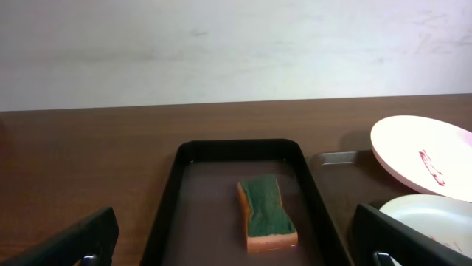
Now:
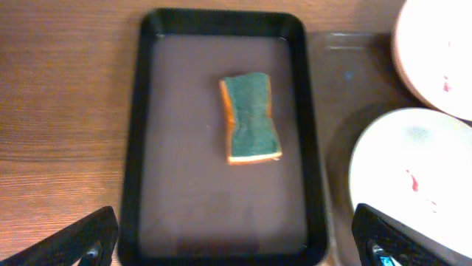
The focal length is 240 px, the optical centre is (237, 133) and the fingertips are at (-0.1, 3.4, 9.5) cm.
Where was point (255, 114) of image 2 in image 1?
[268, 201]
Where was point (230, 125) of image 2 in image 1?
[246, 214]
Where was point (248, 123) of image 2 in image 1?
[262, 208]
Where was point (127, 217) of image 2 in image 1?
out of view
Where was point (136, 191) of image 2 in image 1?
out of view
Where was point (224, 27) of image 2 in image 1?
[240, 154]
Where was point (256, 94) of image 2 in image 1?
[267, 188]
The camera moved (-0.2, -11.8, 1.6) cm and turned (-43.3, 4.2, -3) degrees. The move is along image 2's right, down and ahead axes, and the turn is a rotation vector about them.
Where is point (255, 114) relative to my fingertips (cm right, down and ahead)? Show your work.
Match in image 1: (268, 201)
Lens distortion: small
Without the rotation = (268, 201) rotated by (43.3, -4.2, 3) degrees = (253, 10)
Parallax in y = 10 - 114 = -104 px
Pixels from centre = 10 - 133 = -123 px
Depth = (focal length * move down - pixels from centre * move ahead) / parallax = (240 * (-11.8) - (-123) * 1.6) / (-104) = (-2832 - (-196.8)) / (-104) = -2635.2 / (-104) = 25.3 cm
Right of the camera = (x - centre x) * depth / focal length = (255 - 237) * 25.3 / 240 = 1.9 cm
Down from the camera = (y - centre y) * depth / focal length = (114 - 133) * 25.3 / 240 = -2.0 cm
From the fingertips = (right, down, depth) - fingertips = (1.9, -2.0, 25.3) - (-0.1, 3.4, 9.5) = (2.0, -5.4, 15.8) cm
Would the fingertips close on that exact spot? no
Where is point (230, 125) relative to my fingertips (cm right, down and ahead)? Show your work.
Match in image 1: (246, 214)
Lens distortion: small
Without the rotation = (246, 214) rotated by (43.3, -4.2, 3) degrees = (228, 23)
Parallax in y = 23 - 125 = -102 px
Pixels from centre = 23 - 133 = -110 px
Depth = (focal length * move down - pixels from centre * move ahead) / parallax = (240 * (-11.8) - (-110) * 1.6) / (-102) = (-2832 - (-176)) / (-102) = -2656 / (-102) = 26.0 cm
Right of the camera = (x - centre x) * depth / focal length = (230 - 237) * 26.0 / 240 = -0.8 cm
Down from the camera = (y - centre y) * depth / focal length = (125 - 133) * 26.0 / 240 = -0.9 cm
From the fingertips = (right, down, depth) - fingertips = (-0.8, -0.9, 26.0) - (-0.1, 3.4, 9.5) = (-0.7, -4.3, 16.5) cm
Would the fingertips close on that exact spot? no
